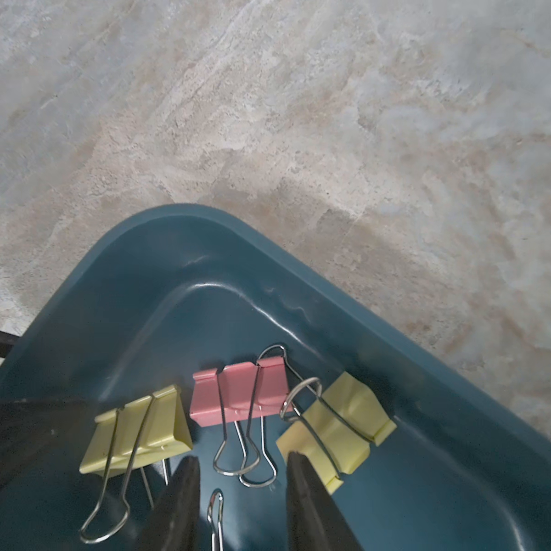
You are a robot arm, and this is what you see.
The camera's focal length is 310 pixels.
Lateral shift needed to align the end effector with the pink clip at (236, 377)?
left: 0.5 centimetres
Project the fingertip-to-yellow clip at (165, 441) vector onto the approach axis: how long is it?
4.1 centimetres
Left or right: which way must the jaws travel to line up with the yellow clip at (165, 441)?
left
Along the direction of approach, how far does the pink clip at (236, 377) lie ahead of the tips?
6.5 centimetres
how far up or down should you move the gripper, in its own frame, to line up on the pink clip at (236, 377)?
down: 2.3 centimetres
